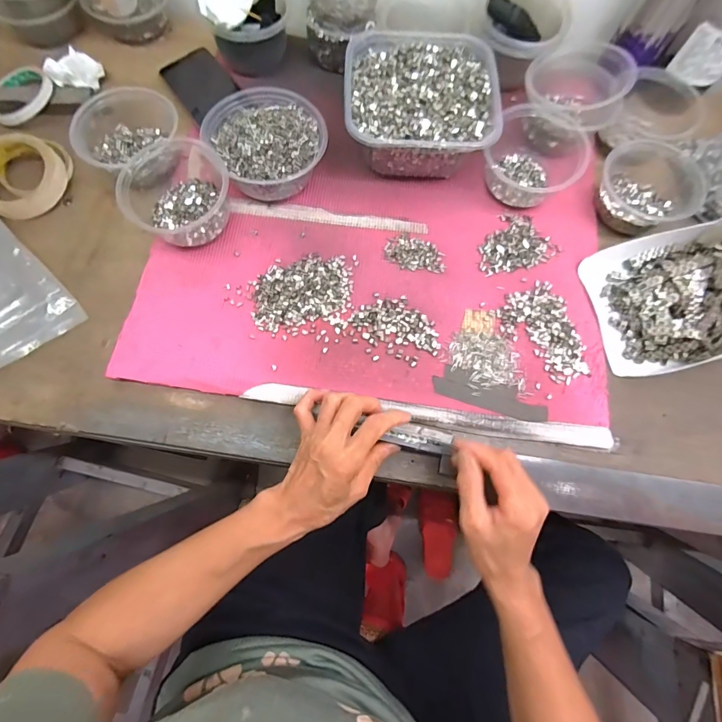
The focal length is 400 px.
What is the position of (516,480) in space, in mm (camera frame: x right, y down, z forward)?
(127, 98, 326)

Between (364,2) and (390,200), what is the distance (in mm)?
247

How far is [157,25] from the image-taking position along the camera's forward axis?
0.549 meters

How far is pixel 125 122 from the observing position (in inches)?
20.97

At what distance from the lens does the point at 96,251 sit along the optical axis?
0.462m

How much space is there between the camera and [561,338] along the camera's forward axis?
437mm

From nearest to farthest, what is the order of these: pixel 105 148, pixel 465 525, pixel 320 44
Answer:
pixel 465 525 → pixel 105 148 → pixel 320 44

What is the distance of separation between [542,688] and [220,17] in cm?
74.4

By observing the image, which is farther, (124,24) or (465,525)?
(124,24)

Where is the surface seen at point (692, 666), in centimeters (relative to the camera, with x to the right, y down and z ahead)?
(35.9, 33.1, 43.0)

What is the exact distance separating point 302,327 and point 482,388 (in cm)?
20.4

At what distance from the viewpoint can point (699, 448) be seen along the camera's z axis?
1.381 feet

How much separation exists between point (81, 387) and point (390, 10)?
0.587 m

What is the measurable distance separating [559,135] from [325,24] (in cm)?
32.5

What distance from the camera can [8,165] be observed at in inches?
18.77

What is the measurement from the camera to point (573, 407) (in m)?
0.421

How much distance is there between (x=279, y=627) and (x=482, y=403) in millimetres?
389

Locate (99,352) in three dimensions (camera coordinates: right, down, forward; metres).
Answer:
(-0.279, -0.009, 0.424)

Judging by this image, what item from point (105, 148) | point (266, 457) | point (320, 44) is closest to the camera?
point (266, 457)

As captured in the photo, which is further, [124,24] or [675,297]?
[124,24]

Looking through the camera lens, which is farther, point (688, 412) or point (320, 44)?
point (320, 44)

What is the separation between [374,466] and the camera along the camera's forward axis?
0.378 meters

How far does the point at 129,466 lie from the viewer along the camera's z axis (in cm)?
103.9
